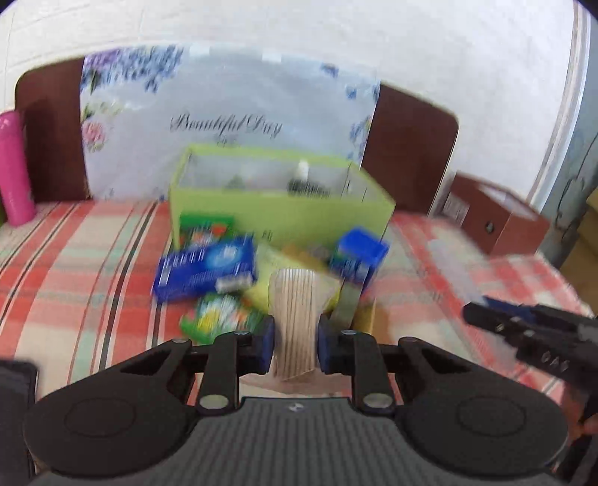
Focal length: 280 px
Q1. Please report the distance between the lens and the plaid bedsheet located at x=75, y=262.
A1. Looks like 27 cm.

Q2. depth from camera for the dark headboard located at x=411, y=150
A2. I'd say 48 cm.

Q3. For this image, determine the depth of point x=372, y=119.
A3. It's about 43 cm away.

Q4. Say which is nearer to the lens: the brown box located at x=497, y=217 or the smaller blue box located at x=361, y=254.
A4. The smaller blue box is closest.

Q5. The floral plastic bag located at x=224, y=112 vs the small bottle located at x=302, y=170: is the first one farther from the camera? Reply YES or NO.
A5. NO.

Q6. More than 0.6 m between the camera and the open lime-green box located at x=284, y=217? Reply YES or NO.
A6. NO.

